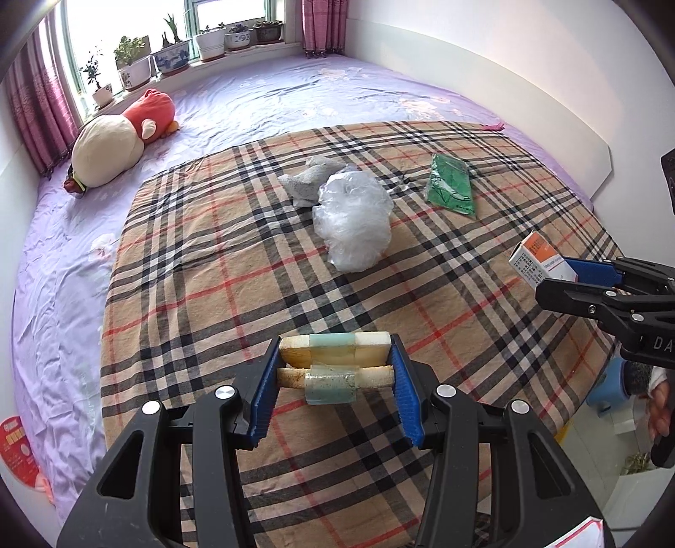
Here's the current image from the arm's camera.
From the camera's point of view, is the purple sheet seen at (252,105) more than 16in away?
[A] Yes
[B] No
[A]

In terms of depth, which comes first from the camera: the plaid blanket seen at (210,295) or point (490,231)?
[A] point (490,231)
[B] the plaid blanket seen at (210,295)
[B]

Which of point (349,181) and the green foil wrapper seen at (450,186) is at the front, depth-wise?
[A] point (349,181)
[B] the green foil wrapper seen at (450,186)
[A]

